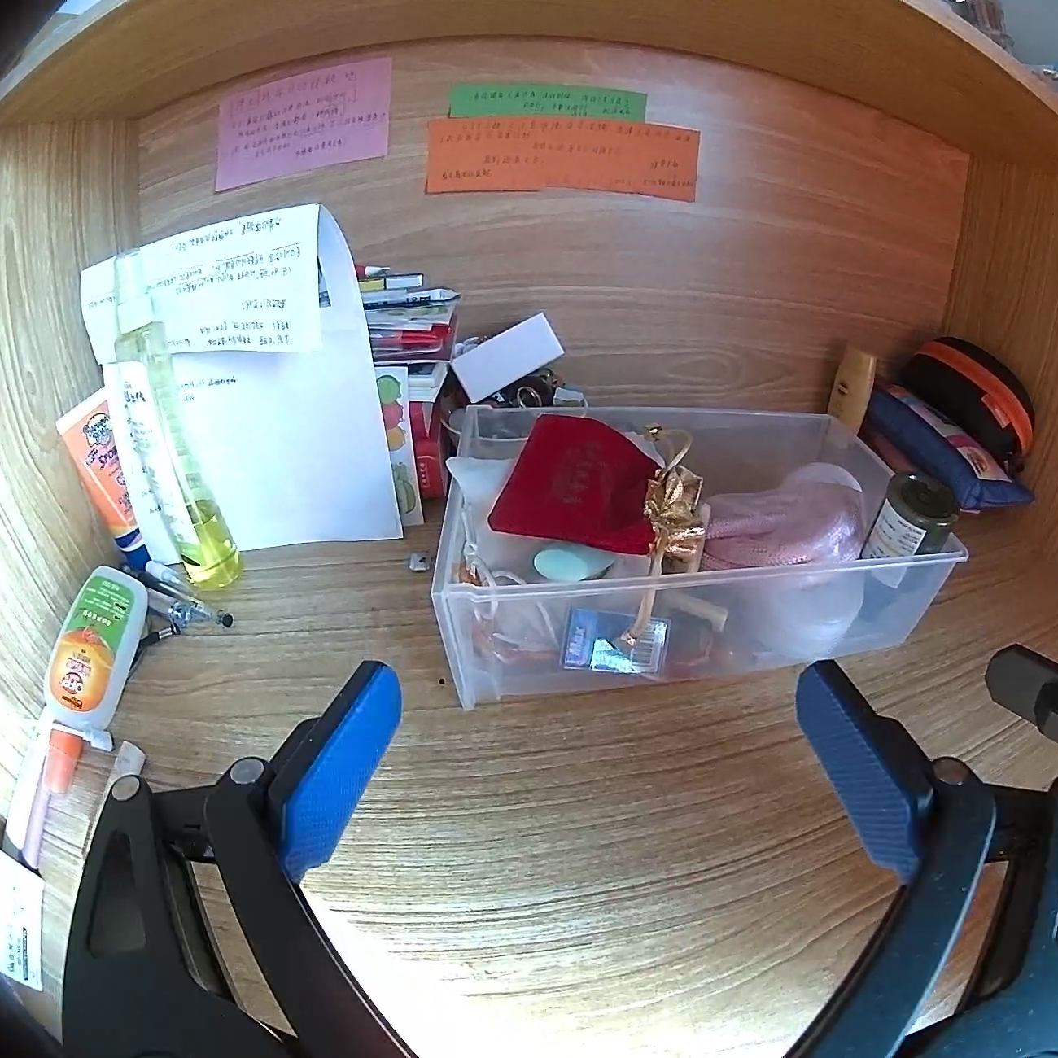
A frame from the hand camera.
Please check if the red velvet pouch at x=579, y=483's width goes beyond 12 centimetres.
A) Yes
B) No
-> B)
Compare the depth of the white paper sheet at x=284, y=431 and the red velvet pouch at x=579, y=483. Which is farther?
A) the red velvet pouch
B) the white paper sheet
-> B)
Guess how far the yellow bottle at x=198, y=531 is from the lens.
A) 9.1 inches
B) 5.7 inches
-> A)
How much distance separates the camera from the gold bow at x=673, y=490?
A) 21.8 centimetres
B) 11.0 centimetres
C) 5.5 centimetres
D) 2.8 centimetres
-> A)
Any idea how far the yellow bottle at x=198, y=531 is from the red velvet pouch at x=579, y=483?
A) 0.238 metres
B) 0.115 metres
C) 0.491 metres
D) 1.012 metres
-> A)
